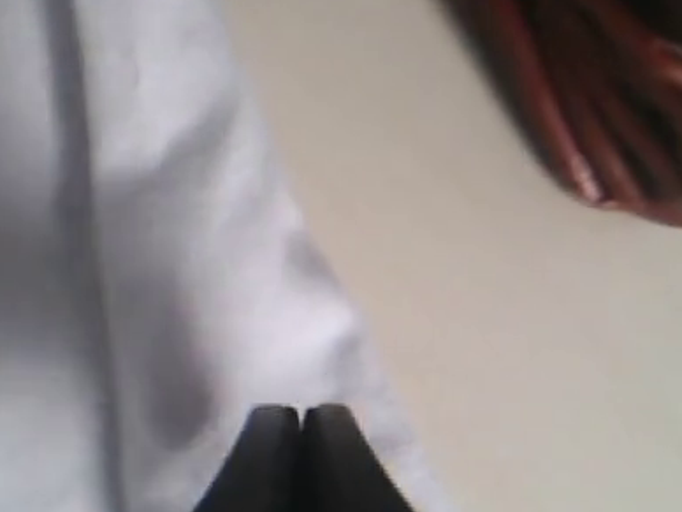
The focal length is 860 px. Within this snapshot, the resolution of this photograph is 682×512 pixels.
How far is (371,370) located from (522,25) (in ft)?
0.221

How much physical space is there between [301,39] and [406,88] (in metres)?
0.023

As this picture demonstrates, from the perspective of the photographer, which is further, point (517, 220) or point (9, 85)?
point (517, 220)

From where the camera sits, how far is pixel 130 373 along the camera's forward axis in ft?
0.448

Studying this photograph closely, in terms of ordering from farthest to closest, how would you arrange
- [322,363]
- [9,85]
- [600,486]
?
[600,486] > [322,363] > [9,85]

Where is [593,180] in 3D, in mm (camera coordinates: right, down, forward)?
(50, -15, 174)

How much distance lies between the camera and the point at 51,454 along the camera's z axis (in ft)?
0.428

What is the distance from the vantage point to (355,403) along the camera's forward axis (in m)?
0.156

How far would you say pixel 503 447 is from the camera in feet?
0.563

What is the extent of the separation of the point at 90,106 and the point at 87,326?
3.4cm

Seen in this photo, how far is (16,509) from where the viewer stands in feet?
0.421

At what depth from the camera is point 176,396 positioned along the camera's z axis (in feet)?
0.458

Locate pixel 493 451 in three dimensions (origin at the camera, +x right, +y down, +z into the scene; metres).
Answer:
(0.029, 0.037, 0.171)

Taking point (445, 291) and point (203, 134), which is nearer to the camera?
point (203, 134)

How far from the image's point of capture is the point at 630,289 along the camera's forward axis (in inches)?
7.37

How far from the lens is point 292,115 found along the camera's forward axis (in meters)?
0.149

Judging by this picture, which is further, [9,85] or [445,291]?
[445,291]

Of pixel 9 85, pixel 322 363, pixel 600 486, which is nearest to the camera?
pixel 9 85

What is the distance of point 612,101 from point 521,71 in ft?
0.057

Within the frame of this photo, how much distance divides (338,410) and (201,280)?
38mm

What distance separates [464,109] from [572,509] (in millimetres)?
83

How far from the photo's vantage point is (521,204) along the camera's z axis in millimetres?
173

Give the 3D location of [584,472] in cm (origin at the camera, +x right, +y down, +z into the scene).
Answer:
(4.9, 4.4, 18.1)
